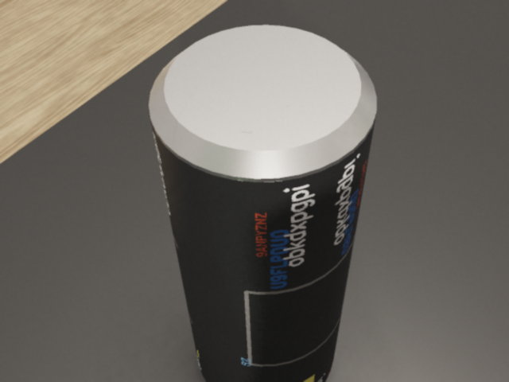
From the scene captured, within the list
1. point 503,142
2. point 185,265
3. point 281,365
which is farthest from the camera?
point 503,142

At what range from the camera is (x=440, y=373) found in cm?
23.3

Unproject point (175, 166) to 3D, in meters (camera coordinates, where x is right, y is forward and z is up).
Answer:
(-0.018, 0.135, 0.005)

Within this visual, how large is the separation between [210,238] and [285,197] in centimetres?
2.5

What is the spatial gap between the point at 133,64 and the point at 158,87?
4.779 feet

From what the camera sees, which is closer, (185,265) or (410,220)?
(185,265)

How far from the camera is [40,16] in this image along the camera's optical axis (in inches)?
66.52

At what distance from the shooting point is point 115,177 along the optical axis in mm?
304

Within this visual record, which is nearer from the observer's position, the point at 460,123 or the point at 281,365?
the point at 281,365

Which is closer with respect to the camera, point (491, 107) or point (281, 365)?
point (281, 365)

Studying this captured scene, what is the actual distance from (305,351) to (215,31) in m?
0.250

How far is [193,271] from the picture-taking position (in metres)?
0.166

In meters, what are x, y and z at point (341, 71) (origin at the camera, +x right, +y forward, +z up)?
(0.020, 0.142, 0.028)

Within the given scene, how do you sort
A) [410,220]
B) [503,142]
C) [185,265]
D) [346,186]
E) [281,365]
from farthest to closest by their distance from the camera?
[503,142] > [410,220] > [281,365] > [185,265] > [346,186]

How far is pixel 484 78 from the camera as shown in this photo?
34.9cm

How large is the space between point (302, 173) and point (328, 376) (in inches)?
5.19

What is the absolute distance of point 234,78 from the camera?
0.462 ft

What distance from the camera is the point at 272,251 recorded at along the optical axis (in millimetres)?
145

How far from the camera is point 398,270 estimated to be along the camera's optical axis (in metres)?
0.265

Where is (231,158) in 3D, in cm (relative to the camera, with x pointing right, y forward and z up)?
(-0.5, 12.6, 0.7)

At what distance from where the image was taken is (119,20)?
5.477 feet

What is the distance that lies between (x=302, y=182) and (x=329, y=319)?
72mm

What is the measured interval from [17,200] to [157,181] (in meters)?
0.068
